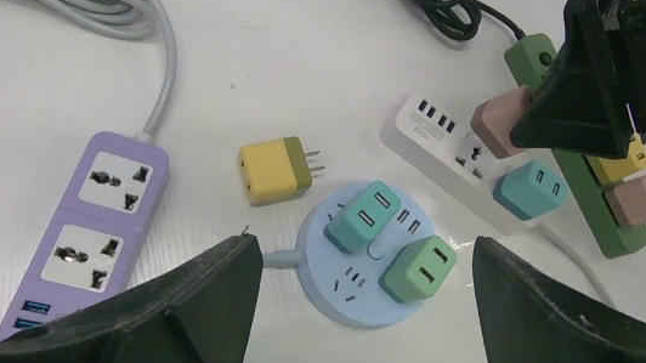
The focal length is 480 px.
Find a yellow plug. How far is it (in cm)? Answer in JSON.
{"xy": [277, 174], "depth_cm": 34.1}
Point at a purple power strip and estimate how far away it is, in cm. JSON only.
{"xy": [83, 261], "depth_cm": 27.7}
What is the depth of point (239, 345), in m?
0.125
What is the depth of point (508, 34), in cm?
52.9
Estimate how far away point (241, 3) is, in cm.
40.3
